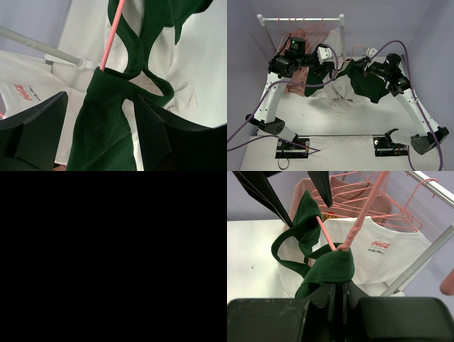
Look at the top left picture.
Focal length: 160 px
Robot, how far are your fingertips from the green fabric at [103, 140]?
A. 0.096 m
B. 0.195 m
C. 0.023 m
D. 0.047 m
D

